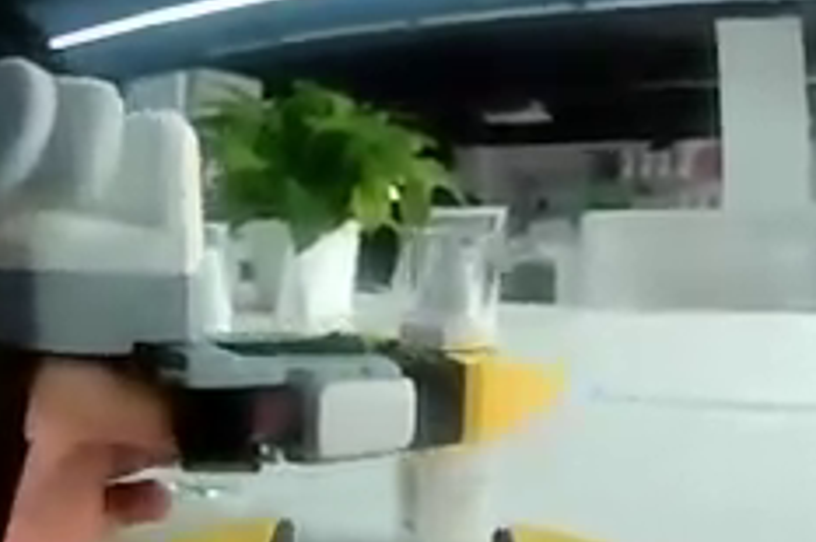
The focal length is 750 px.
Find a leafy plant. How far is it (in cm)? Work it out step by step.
Pixel: (306, 155)
Opposite edges: (314, 87), (336, 225)
Size in the image = sqrt((336 - 314)^2 + (225 - 87)^2) = 140 px
Physical size ≈ 18.0 cm
Depth = focal length * physical size / size in the image = 750 * 18.0 / 140 = 96.4 cm
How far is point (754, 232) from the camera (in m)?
1.164
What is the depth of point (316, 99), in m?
0.947
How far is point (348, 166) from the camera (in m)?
0.932
